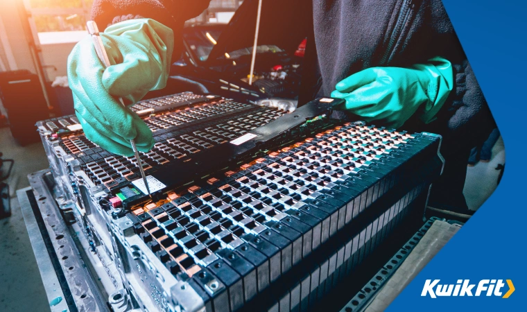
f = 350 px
How wide do my fingers need to spread to hold the white label at (151, 184)? (in inches) Answer in JSON. -> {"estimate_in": 0.8}
The green rubber glove at (118, 81): how wide? (in inches) Answer in JSON. -> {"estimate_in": 4.8}
The screwdriver at (107, 64), length end to end? (in inches) Answer in JSON. -> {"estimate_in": 7.8}
What's the depth to the screwdriver at (107, 64)? (in inches) Answer in JSON. -> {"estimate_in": 14.7}
